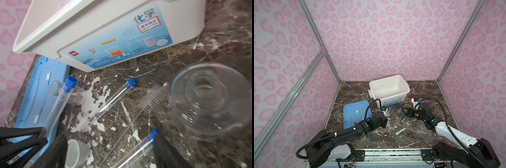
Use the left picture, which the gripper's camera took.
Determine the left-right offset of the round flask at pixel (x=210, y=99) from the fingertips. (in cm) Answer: That's 10.1 centimeters right.
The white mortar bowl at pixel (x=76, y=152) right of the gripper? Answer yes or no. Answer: No.
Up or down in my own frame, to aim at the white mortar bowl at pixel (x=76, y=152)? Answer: It's down.
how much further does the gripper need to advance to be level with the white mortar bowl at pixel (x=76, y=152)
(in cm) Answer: 9.2 centimeters more.
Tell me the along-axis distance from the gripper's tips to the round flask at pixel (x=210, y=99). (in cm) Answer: Approx. 3.4 centimeters.
